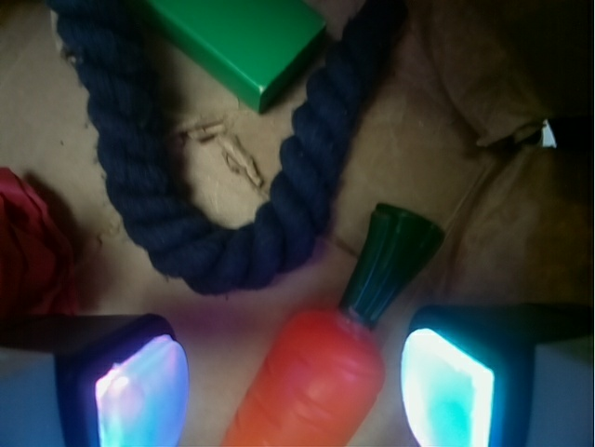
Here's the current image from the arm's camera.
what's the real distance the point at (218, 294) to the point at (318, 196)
Best guess: 3.8 cm.
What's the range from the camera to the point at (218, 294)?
The depth is 8.4 cm.
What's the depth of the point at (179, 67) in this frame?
Its depth is about 9.0 cm.
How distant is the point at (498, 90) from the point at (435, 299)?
That's roughly 6.2 cm.
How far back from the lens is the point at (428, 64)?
The point at (428, 64) sits about 9.1 cm away.
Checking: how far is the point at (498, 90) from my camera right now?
7.7 cm.
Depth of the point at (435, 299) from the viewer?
Looks like 9.4 cm.
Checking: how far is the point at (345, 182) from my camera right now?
9.3 cm, roughly.
